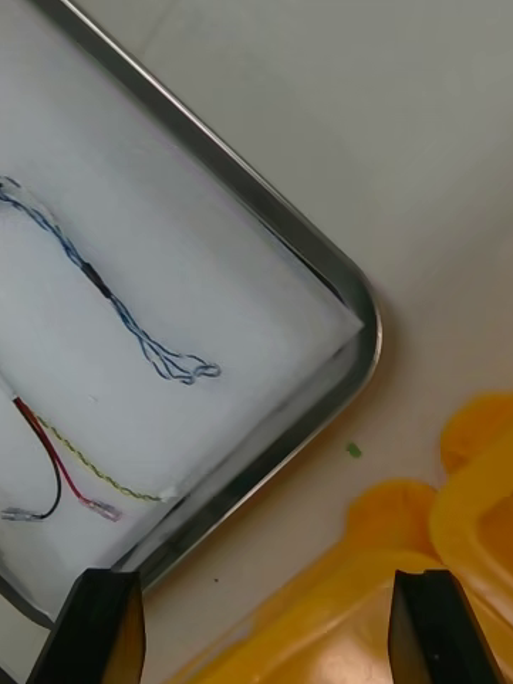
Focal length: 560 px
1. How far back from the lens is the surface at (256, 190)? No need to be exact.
About 21 centimeters from the camera.
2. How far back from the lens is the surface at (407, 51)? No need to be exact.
About 21 centimeters from the camera.
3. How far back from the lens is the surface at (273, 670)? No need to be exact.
About 23 centimeters from the camera.
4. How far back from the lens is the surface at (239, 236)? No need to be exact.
About 25 centimeters from the camera.
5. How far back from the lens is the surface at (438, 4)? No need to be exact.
About 21 centimeters from the camera.
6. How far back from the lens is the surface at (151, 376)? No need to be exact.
About 28 centimeters from the camera.
